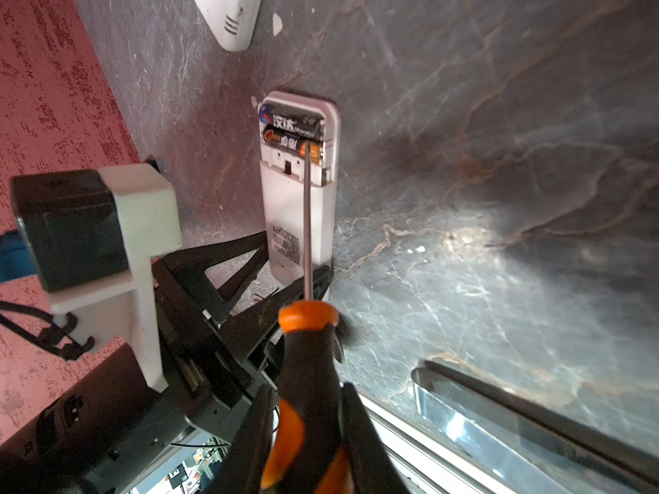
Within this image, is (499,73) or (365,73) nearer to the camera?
(499,73)

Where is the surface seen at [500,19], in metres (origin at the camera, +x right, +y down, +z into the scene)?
(0.048, -0.060, 0.082)

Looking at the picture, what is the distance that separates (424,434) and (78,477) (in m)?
0.186

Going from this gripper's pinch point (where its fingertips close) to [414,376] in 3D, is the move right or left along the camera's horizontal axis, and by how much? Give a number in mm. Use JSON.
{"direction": "right", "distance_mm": 55}

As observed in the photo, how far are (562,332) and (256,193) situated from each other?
197 millimetres

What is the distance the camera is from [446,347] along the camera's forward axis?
0.145m

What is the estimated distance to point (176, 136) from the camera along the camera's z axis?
1.016 ft

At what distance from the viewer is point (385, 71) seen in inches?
4.33

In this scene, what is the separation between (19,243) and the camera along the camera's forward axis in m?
0.080

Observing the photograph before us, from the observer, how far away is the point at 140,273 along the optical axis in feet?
0.330

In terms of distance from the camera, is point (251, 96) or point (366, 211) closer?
point (366, 211)

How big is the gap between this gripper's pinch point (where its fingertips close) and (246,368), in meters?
0.046

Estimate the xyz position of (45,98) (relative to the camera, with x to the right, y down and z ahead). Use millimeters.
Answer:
(-521, -256, 454)

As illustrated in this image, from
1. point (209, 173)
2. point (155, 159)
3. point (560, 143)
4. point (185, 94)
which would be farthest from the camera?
point (155, 159)

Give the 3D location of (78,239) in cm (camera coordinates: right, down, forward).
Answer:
(-8.2, -0.2, 8.3)

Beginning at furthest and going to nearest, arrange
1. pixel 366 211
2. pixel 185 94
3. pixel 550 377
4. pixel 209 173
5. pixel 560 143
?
pixel 209 173 → pixel 185 94 → pixel 366 211 → pixel 550 377 → pixel 560 143

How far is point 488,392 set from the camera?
0.138 m

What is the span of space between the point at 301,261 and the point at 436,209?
90 millimetres

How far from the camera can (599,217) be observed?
0.281ft

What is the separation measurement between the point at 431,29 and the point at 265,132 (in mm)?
98

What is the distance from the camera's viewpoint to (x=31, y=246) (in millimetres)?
75

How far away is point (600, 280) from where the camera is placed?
9.2 cm

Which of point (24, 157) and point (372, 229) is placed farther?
point (24, 157)

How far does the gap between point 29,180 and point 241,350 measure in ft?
0.327

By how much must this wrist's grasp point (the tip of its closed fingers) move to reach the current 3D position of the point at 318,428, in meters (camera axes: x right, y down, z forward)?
(0.007, -0.004, -0.022)

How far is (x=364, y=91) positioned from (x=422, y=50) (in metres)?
0.028

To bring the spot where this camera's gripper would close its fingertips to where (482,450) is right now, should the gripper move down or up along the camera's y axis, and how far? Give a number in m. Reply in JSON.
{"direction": "down", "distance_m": 0.035}
